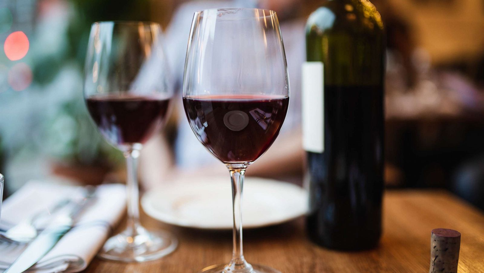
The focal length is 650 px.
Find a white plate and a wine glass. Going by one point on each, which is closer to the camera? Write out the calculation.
White plate: pixel (218, 203), depth ≈ 77.5 cm
Wine glass: pixel (235, 97), depth ≈ 54.5 cm
Compare the depths: 54.5 < 77.5
Closer: wine glass
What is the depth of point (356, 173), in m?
0.636
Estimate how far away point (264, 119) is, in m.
0.556
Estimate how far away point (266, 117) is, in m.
0.556
